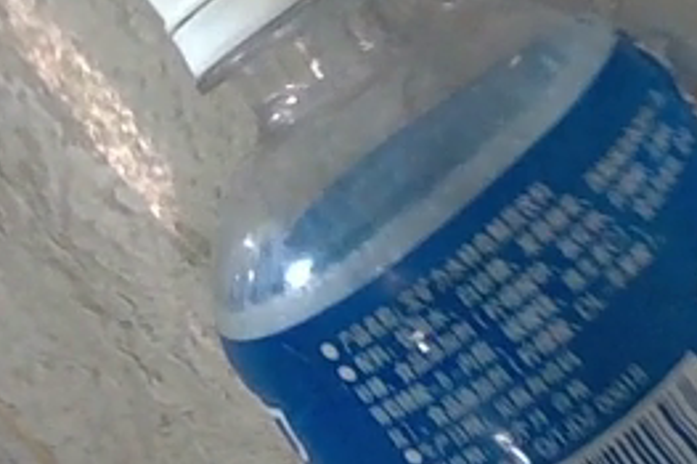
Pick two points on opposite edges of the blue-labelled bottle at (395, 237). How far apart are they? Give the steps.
Physical size: about 5.4 cm
Edge pixels: (232, 356), (648, 54)
Size in the image = sqrt((648 - 232)^2 + (356 - 54)^2) = 514 px
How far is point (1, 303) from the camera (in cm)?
16.0
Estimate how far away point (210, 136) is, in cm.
15.5
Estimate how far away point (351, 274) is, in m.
0.098
